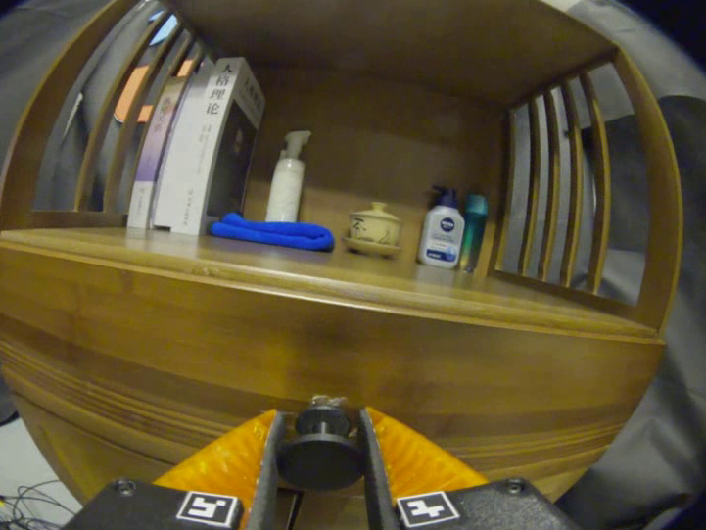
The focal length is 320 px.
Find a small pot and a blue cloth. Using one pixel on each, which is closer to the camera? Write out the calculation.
Small pot: at (371, 224), depth ~ 39.3 cm
Blue cloth: at (310, 237), depth ~ 33.6 cm
Compare the depths: 33.6 < 39.3
Answer: blue cloth
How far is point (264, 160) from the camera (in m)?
0.450
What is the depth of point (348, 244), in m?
0.412
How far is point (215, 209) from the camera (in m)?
0.353
